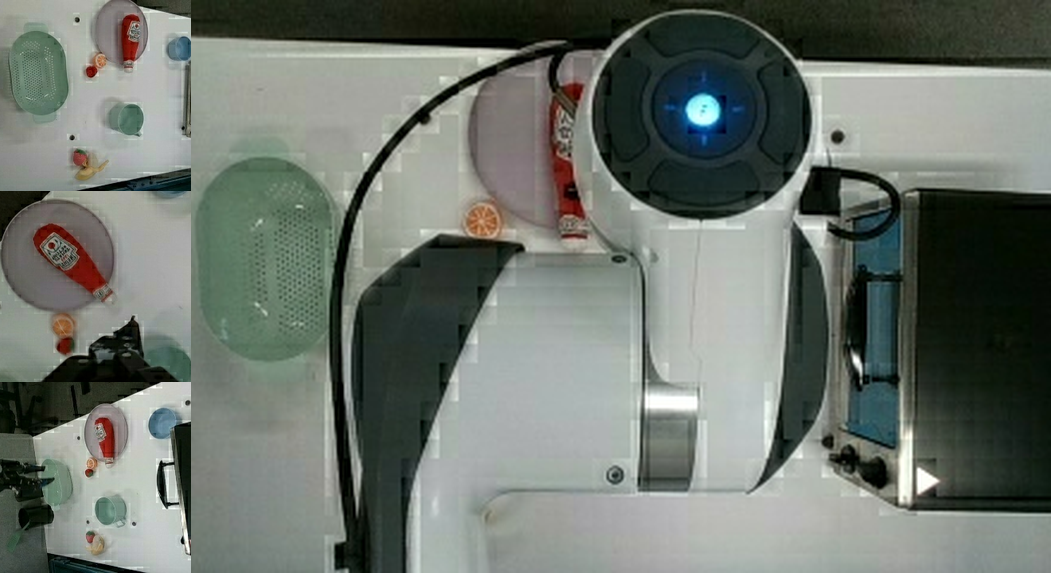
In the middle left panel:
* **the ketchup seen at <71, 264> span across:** 6.0 centimetres
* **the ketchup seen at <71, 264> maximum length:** 19.1 centimetres
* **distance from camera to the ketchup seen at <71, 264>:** 48.9 centimetres
